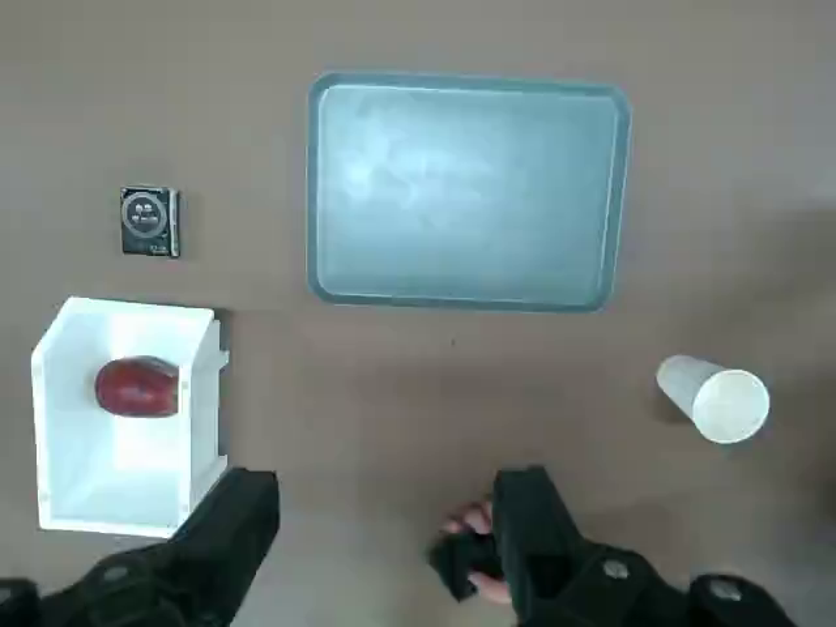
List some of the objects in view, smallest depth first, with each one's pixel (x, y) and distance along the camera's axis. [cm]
white cup: [726, 406], 48.2 cm
dark red fruit: [137, 385], 53.7 cm
small black box: [149, 214], 54.2 cm
blue-gray tray: [430, 191], 56.5 cm
white plastic bin: [99, 472], 58.9 cm

